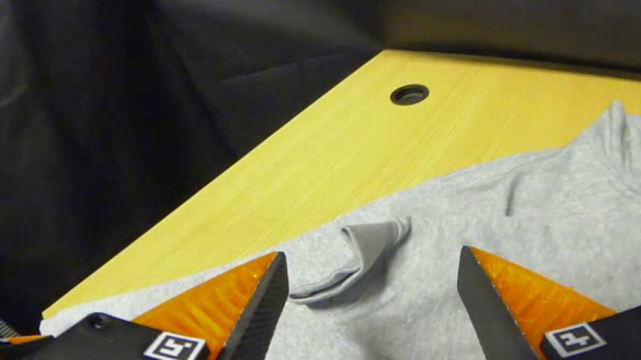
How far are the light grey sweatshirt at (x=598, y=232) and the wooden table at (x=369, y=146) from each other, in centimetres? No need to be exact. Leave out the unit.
28
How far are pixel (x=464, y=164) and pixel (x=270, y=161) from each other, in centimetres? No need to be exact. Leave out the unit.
25
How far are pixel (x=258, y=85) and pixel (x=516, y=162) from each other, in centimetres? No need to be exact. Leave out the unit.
55
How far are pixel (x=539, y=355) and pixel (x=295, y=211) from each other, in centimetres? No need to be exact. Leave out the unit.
32
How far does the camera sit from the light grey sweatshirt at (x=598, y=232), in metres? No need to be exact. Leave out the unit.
0.21
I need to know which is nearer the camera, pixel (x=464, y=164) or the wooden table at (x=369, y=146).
pixel (x=464, y=164)
